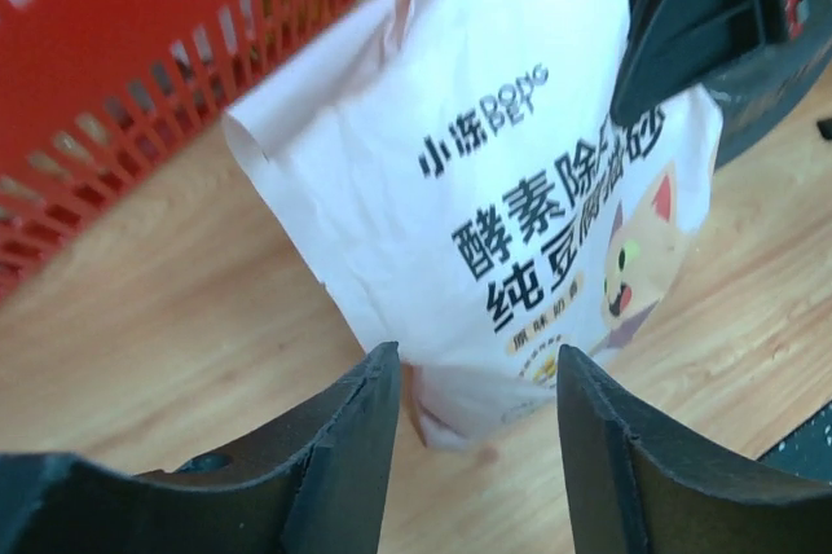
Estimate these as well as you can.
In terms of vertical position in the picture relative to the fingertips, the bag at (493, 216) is further up.
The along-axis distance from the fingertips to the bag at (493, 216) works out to 0.078 m.
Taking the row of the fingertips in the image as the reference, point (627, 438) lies below it.
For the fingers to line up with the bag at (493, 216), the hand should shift 0.006 m right.
